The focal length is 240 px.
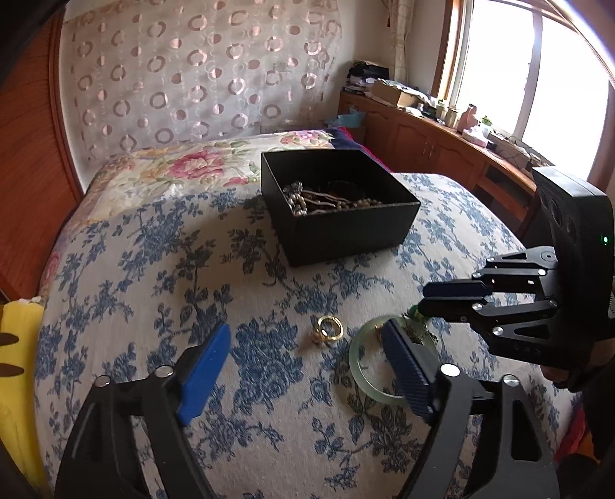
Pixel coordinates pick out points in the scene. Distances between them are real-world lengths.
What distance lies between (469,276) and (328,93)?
2184 mm

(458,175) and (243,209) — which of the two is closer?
(243,209)

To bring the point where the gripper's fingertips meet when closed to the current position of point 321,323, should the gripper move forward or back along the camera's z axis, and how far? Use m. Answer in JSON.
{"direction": "forward", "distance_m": 0.042}

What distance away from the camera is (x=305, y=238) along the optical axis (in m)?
0.183

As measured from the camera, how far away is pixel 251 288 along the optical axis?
0.188 m

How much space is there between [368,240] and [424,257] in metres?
0.075

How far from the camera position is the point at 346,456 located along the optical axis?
107 mm

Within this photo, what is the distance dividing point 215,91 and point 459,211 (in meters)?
1.933

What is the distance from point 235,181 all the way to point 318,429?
868mm

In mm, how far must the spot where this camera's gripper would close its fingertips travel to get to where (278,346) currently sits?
42

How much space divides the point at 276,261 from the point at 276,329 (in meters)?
0.066

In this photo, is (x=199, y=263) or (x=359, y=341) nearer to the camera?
(x=359, y=341)

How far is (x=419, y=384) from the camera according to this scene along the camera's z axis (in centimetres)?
7.1

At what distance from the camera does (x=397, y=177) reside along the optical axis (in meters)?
0.359

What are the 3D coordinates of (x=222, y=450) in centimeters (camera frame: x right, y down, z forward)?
(-5.1, 11.5, 10.2)

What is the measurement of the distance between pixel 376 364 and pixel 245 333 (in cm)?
9.7

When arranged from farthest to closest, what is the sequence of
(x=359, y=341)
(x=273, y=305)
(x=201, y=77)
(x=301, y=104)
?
(x=301, y=104) > (x=201, y=77) > (x=273, y=305) > (x=359, y=341)

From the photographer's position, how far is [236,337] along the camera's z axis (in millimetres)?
158

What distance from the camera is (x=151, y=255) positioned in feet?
0.653

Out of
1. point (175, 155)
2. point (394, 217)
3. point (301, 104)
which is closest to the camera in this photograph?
point (394, 217)

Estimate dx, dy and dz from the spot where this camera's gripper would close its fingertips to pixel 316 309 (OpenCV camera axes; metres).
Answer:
(0.007, 0.002, 0.050)

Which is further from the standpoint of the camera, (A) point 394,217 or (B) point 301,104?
(B) point 301,104

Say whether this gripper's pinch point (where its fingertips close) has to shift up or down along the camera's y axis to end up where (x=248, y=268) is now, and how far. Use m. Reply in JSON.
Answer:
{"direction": "up", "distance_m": 0.029}

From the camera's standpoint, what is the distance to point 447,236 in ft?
0.871

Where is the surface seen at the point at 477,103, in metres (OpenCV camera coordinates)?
(1.329, -1.231, 1.164)

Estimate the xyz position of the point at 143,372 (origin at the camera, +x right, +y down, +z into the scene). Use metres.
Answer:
(-0.118, 0.080, 0.126)

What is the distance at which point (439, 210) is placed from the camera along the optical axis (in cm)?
30.6
